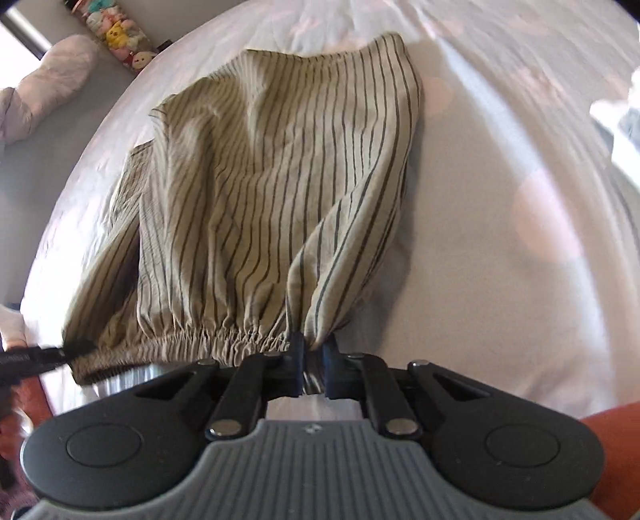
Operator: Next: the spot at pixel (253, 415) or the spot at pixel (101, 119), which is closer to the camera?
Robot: spot at pixel (253, 415)
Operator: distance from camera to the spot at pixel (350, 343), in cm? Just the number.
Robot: 17.8
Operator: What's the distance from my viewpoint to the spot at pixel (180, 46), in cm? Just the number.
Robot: 77.5
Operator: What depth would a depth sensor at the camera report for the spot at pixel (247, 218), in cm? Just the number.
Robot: 22.2
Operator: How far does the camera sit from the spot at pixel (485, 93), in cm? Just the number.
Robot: 21.5
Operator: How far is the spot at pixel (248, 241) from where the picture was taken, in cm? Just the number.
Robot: 21.1
